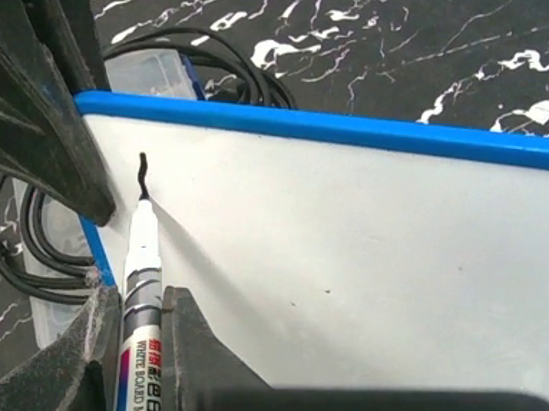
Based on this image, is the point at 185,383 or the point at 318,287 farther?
the point at 318,287

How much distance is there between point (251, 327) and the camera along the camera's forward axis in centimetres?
20.2

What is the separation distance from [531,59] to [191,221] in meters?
0.319

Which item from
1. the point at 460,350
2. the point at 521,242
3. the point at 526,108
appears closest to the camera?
the point at 521,242

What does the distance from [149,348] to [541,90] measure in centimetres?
36.2

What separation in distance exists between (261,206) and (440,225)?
4.6cm

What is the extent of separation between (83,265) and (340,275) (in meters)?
0.206

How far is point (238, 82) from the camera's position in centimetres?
44.5

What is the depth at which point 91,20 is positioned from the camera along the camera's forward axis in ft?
0.589

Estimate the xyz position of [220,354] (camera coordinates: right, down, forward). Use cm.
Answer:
(-0.9, 2.3, 9.6)

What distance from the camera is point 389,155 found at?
0.155 meters

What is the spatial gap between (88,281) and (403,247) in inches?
8.53

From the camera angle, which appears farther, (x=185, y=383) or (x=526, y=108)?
(x=526, y=108)

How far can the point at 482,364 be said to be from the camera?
177 millimetres

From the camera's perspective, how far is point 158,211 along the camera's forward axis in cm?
18.8

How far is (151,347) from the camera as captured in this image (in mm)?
116

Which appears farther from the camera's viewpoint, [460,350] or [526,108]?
[526,108]

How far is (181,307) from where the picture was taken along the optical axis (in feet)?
0.397

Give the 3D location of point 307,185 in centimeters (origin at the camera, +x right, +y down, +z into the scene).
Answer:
(0.8, -0.5, 16.6)

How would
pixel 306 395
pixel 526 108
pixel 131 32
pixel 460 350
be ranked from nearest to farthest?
pixel 306 395, pixel 460 350, pixel 526 108, pixel 131 32

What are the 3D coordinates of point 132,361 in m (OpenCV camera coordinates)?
(-0.026, 0.029, 0.112)

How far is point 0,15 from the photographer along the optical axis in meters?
0.150

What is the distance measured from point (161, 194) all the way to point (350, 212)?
5.7 cm
